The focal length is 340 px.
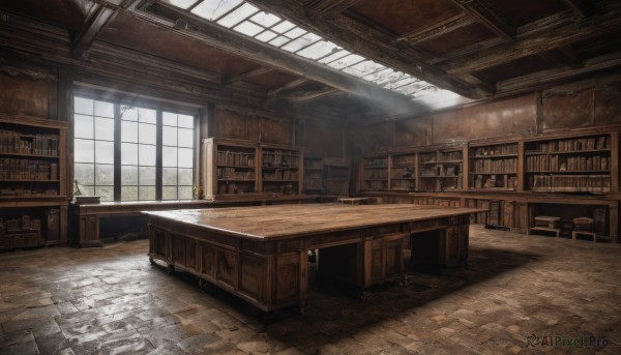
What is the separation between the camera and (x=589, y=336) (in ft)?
7.75

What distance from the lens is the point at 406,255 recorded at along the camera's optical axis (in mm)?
4762

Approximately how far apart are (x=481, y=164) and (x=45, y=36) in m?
8.90

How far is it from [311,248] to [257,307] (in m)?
0.62

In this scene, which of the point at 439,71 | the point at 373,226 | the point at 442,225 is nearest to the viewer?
the point at 373,226

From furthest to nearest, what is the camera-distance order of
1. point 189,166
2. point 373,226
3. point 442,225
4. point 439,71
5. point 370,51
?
point 189,166 → point 439,71 → point 370,51 → point 442,225 → point 373,226

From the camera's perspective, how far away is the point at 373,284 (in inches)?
127

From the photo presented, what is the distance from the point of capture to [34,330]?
2434 mm

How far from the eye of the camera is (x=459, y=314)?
9.07 feet

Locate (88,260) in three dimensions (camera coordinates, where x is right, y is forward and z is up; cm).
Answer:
(-302, 464, -113)

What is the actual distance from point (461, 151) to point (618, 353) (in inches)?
270

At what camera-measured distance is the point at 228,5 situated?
4.45 m

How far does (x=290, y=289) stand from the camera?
2.68m

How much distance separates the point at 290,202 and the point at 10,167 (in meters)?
5.46

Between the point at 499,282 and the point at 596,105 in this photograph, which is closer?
the point at 499,282

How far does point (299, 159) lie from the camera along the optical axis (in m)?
9.23

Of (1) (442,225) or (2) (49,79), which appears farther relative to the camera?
(2) (49,79)

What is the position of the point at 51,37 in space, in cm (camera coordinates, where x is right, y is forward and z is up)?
(-416, 548, 224)

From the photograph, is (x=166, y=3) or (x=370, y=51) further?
(x=370, y=51)

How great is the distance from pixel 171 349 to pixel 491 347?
2056 mm

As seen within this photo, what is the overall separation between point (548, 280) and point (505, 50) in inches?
143

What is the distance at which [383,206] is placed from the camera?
17.2 feet

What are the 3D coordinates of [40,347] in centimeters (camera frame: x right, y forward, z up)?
(-173, 220, -109)
